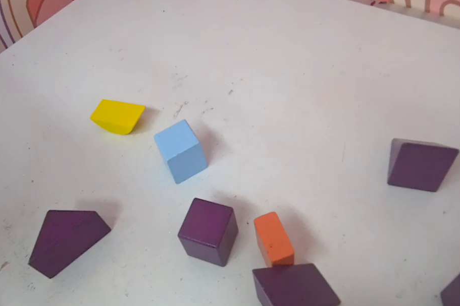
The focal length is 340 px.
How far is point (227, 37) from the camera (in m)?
0.377
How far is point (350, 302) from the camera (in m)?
0.208
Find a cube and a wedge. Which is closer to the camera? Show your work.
Cube: at (209, 231), depth ≈ 22.2 cm
Wedge: at (67, 240), depth ≈ 25.4 cm
Compare the depths: 22.2 < 25.4
Closer to the camera: cube
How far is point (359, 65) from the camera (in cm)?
31.0
